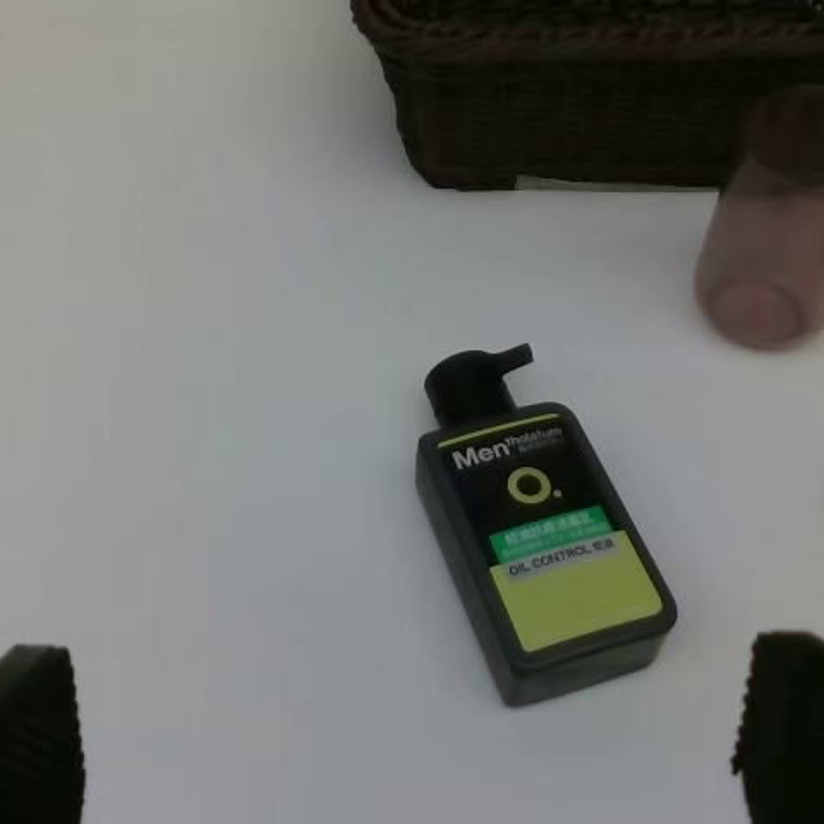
Would you need to slide right to line up with the dark green pump bottle?

Yes

Would you need to slide right to line up with the translucent pink cup?

Yes

In the direction the gripper is pointing, how far off is the dark green pump bottle? Measure in cm.

22.5 cm

What's the remaining forward stroke to the translucent pink cup? Measure in cm.

29.9 cm

